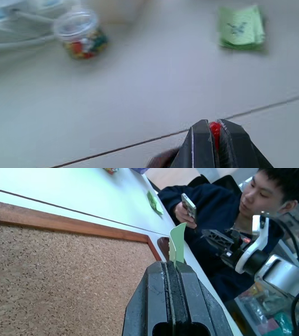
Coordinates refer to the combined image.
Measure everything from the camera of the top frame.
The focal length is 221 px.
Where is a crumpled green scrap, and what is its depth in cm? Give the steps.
Position in the image: (242, 27)
Opposite edges: (217, 27), (264, 27)
Size in the image = 264 - 217 = 47 px
Physical size ~ 6.0 cm
Depth = focal length * physical size / size in the image = 221 * 6.0 / 47 = 28.2 cm
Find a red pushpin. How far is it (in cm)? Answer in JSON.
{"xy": [215, 128], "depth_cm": 8.8}
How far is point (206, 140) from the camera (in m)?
0.074
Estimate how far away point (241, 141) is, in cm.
7.2
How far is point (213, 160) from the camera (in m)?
0.066
